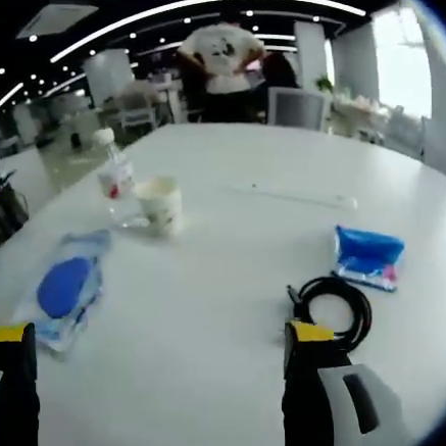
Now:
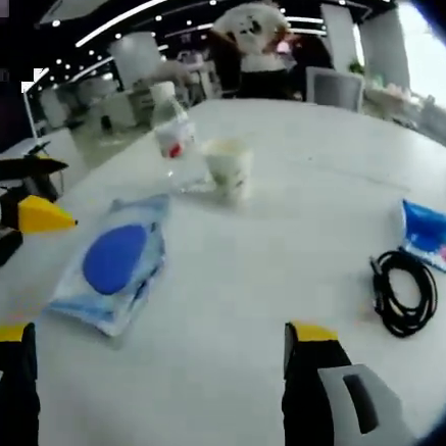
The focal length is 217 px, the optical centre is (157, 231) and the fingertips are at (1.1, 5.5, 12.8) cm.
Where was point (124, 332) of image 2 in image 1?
[68, 349]
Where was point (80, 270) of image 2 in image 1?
[35, 297]
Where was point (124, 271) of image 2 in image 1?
[71, 298]
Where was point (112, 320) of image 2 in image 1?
[59, 340]
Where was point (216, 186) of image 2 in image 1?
[149, 223]
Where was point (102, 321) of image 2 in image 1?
[51, 341]
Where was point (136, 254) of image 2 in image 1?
[80, 283]
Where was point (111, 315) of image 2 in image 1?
[58, 336]
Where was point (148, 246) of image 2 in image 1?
[90, 277]
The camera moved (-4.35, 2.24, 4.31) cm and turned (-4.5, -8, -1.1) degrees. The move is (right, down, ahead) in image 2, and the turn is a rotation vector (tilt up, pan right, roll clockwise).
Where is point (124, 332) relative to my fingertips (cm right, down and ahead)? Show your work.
Match in image 1: (68, 349)
Lens distortion: too large to triangulate
Depth ≈ 19.4 cm
Right of the camera ≈ -3.3 cm
Down from the camera ≈ 9.8 cm
From the fingertips = (right, down, depth) - fingertips = (-3.3, 9.8, 19.4) - (1.1, 5.5, 12.8) = (-4.4, 4.3, 6.6) cm
Is that point where the fingertips would close? no
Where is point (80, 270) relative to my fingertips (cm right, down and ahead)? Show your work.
Match in image 1: (35, 297)
Lens distortion: too large to triangulate
Depth ≈ 25.8 cm
Right of the camera ≈ -9.8 cm
Down from the camera ≈ 4.9 cm
From the fingertips = (right, down, depth) - fingertips = (-9.8, 4.9, 25.8) - (1.1, 5.5, 12.8) = (-10.9, -0.6, 13.0) cm
Is that point where the fingertips would close? no
